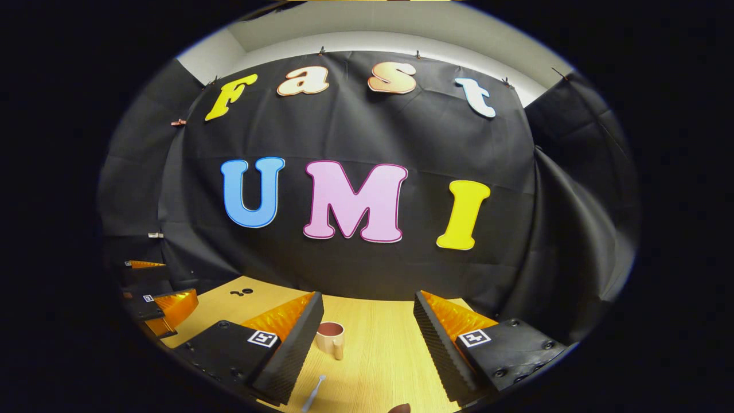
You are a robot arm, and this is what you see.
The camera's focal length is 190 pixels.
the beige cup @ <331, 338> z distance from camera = 34.1cm
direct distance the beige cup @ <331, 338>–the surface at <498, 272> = 76.2cm
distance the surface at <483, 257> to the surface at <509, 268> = 20.5cm
